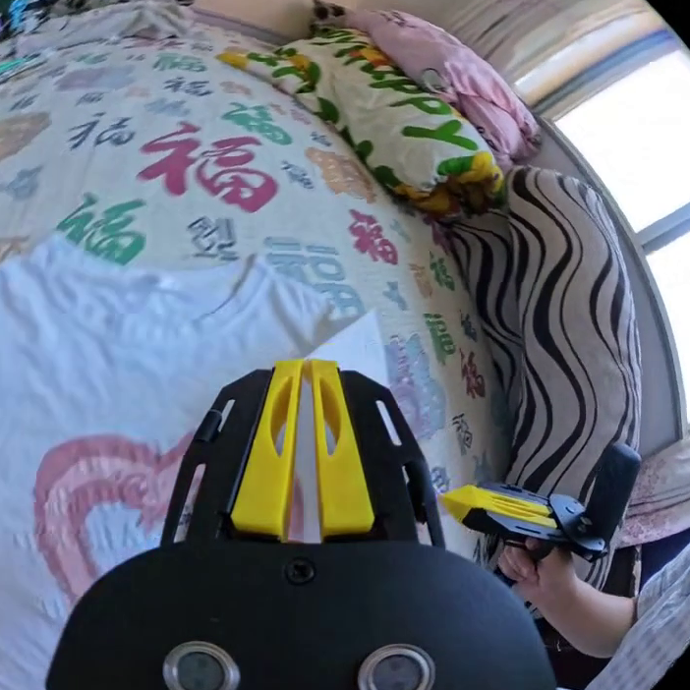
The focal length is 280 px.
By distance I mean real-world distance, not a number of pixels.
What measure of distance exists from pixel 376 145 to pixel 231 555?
90.2cm

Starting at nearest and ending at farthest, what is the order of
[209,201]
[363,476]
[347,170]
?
[363,476]
[209,201]
[347,170]

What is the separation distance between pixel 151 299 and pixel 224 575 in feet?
0.987

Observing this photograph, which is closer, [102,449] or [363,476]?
[363,476]

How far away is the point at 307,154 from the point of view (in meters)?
0.566

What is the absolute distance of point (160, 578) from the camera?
3.6 centimetres

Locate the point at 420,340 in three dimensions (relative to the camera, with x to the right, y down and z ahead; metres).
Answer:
(0.153, -0.010, 0.555)

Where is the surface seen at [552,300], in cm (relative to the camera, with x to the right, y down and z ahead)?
(46.9, -10.2, 52.5)

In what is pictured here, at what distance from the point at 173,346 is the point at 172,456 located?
114 mm

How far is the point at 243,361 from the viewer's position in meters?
0.301

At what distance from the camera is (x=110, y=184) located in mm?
254

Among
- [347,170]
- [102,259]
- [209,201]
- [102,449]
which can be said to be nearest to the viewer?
[102,449]

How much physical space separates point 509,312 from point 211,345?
0.807m

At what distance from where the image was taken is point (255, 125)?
19.39 inches

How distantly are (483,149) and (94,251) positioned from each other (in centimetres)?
96.2

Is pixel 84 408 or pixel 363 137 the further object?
pixel 363 137

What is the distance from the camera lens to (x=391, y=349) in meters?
0.480

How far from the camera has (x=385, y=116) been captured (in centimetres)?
65.9

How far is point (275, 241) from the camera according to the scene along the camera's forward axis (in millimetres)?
398

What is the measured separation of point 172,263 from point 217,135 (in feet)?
1.124

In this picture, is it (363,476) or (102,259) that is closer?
(363,476)

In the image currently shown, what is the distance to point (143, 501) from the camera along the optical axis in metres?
0.184

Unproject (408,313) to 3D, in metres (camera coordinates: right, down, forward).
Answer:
(0.130, -0.065, 0.560)
